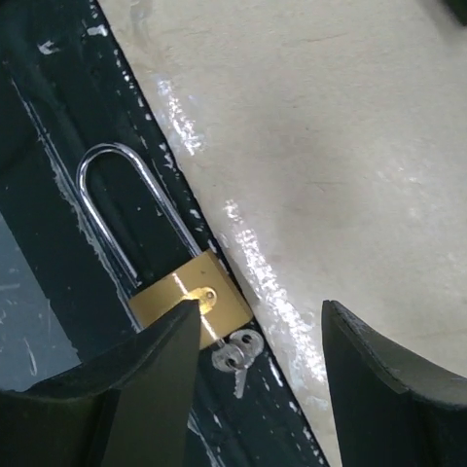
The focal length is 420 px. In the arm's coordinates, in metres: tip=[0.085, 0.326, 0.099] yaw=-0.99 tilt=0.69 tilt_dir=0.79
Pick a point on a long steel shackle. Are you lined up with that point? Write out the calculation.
Long steel shackle: at (158, 194)
Going straight down, the gripper lands at: (288, 264)
Error right in the picture ≈ -0.072 m
Error up in the picture ≈ 0.039 m
Picture right, in the arm's axes = (cos(yaw), sin(yaw)) = (cos(-0.99), sin(-0.99)) = (0.549, -0.836)
Picture up, in the arm's axes = (-sin(yaw), cos(yaw)) = (0.836, 0.549)
Move = error right × picture right + error up × picture up = -0.072 × (0.549, -0.836) + 0.039 × (0.836, 0.549) = (-0.007, 0.082) m
Goal = tip + move = (0.085, 0.326) + (-0.007, 0.082) = (0.078, 0.408) m
Length of the move = √((-0.007)² + 0.082²) = 0.082 m
Lined up (within 0.02 m)? 0.082 ≥ 0.02, so no
